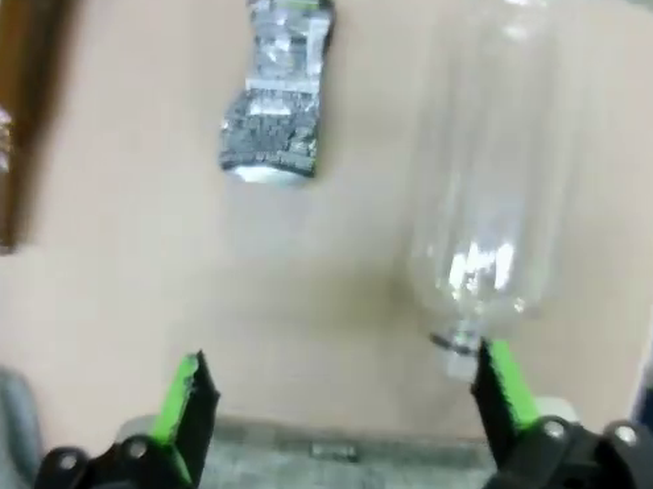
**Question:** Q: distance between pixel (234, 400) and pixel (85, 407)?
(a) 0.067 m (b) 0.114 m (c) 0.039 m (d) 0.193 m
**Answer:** (b) 0.114 m

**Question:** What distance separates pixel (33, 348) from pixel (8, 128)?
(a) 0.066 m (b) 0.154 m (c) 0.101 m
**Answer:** (b) 0.154 m

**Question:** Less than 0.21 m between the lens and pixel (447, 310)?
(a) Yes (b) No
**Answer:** (b) No

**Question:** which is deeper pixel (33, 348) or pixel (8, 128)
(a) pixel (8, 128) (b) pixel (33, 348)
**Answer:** (b) pixel (33, 348)

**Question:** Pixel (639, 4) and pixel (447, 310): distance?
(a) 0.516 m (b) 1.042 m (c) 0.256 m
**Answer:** (c) 0.256 m

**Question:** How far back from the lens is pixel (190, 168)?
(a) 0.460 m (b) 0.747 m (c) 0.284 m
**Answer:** (c) 0.284 m

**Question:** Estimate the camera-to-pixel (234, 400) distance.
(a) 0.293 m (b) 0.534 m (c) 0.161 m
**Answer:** (a) 0.293 m

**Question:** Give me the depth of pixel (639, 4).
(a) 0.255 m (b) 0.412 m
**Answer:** (a) 0.255 m

